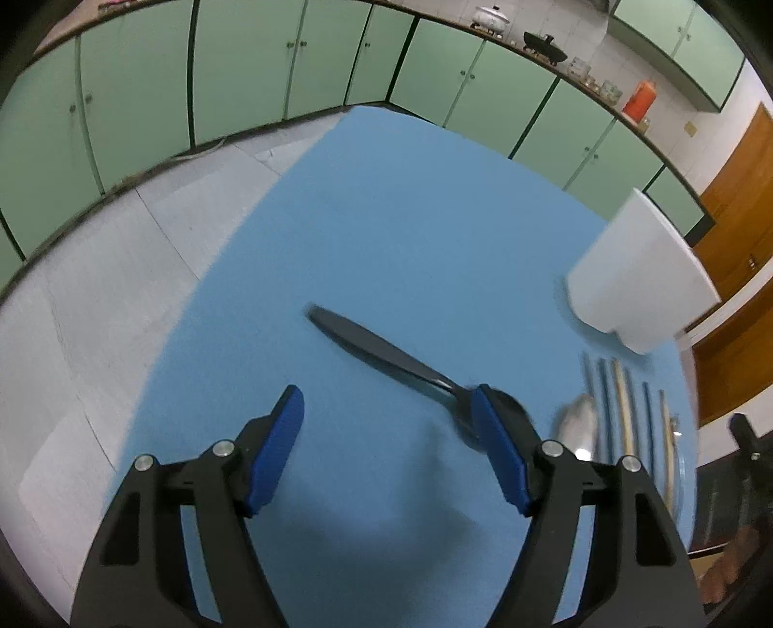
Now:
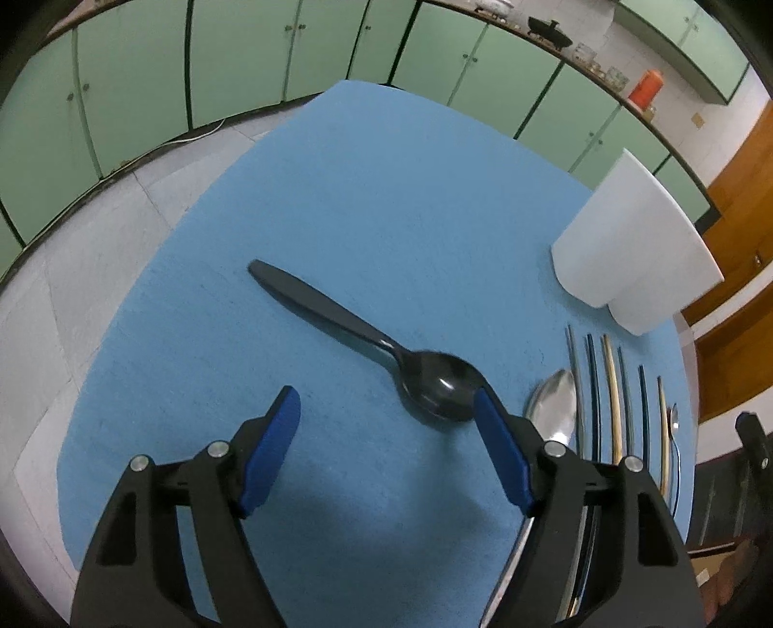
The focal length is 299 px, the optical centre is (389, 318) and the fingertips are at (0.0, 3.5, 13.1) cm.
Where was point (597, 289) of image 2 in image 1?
[608, 317]
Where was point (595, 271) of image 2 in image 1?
[606, 301]
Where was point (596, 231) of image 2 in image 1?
[608, 265]
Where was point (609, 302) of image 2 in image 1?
[617, 327]
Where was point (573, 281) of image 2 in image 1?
[586, 310]
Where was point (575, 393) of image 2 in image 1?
[594, 414]
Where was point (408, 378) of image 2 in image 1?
[463, 414]
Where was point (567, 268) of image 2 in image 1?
[580, 298]
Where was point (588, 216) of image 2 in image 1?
[600, 251]
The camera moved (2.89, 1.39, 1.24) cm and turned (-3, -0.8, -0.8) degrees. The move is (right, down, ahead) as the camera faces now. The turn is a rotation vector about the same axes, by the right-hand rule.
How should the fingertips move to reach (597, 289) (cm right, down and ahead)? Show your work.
Match in image 1: (608, 317)
Lens distortion: too large to triangulate
Estimated depth ≈ 20.2 cm
Right of the camera ≈ 17.3 cm
Down from the camera ≈ -2.4 cm
From the fingertips = (right, down, depth) − fingertips = (17.3, -2.4, 20.2) − (0.0, 3.5, 13.1) = (17.3, -5.9, 7.1) cm
Between the fingers? no
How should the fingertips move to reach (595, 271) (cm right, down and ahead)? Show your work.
Match in image 1: (606, 301)
Lens distortion: too large to triangulate
Estimated depth ≈ 19.6 cm
Right of the camera ≈ 16.6 cm
Down from the camera ≈ -3.8 cm
From the fingertips = (right, down, depth) − fingertips = (16.6, -3.8, 19.6) − (0.0, 3.5, 13.1) = (16.6, -7.3, 6.5) cm
Between the fingers? no
